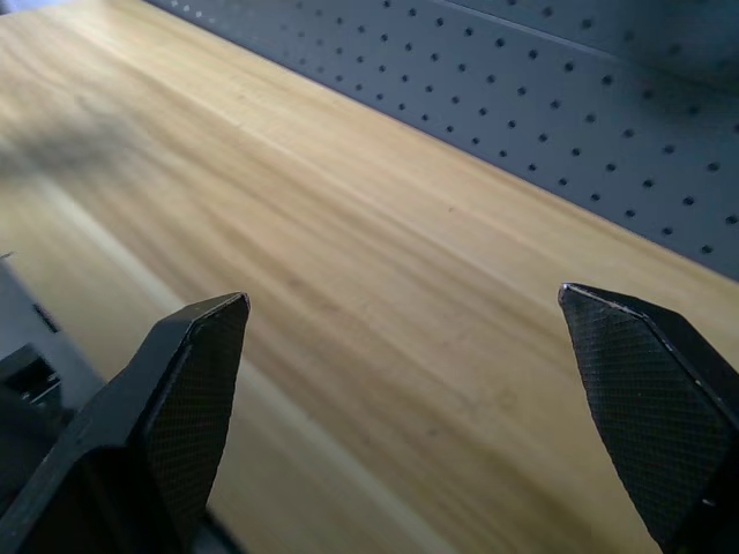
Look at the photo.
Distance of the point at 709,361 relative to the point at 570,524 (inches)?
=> 5.8 in
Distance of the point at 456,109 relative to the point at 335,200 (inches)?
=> 4.9 in
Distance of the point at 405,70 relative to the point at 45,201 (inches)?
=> 10.9 in
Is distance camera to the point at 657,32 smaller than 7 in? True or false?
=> False
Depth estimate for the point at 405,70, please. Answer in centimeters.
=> 36.2 cm
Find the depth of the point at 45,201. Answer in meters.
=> 0.296 m
